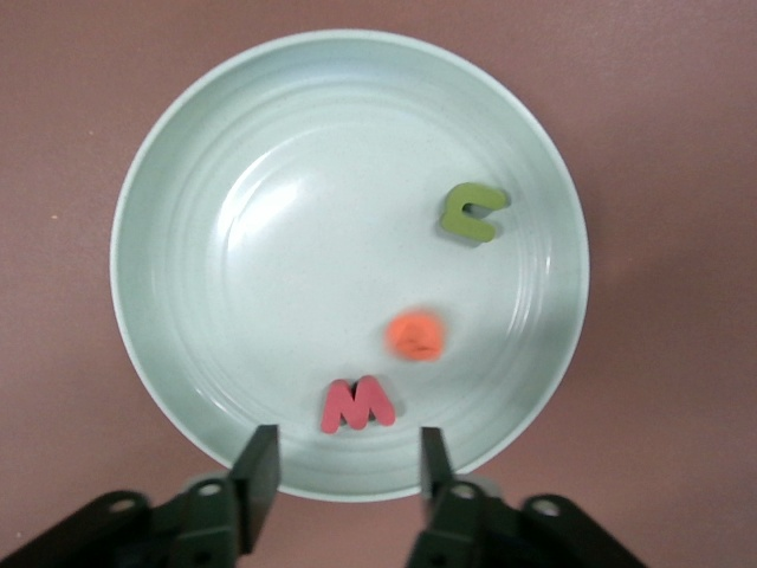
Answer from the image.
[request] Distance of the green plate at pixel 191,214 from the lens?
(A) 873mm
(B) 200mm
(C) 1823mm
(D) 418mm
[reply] B
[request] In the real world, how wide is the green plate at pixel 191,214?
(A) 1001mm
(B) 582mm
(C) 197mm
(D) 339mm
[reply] C
